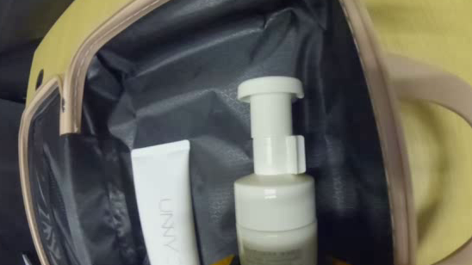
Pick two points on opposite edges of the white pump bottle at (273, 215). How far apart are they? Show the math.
True span ≈ 3.4 cm
Opposite edges: (235, 218), (316, 213)
Span in the image = sqrt((316 - 235)^2 + (218 - 213)^2) = 81 px
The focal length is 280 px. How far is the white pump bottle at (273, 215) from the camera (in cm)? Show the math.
Distance from the camera = focal length * true span / span in the image = 280 * 3.4 / 81 = 11.8 cm
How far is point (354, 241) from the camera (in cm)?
15.9
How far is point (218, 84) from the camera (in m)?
0.19
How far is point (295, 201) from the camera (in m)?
0.11
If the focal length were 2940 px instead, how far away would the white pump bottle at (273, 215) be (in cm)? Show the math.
Distance from the camera = focal length * true span / span in the image = 2940 * 3.4 / 81 = 123.4 cm
